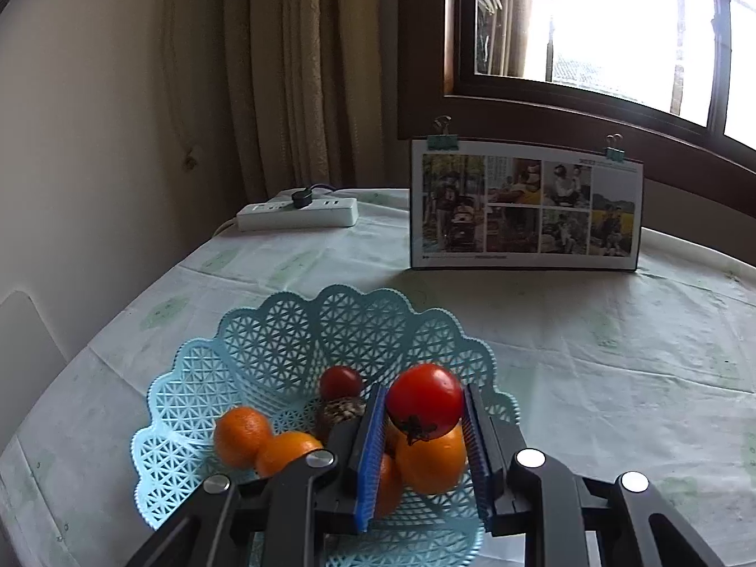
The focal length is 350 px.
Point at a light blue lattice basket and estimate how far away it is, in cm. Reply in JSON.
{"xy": [268, 354], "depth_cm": 23.4}
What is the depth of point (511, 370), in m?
0.259
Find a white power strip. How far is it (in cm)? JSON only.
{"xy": [324, 213], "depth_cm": 45.9}
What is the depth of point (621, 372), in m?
0.254
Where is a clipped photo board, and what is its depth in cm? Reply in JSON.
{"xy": [486, 205], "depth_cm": 35.6}
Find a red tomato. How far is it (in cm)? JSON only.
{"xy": [424, 402], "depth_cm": 10.9}
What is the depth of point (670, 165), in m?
0.589
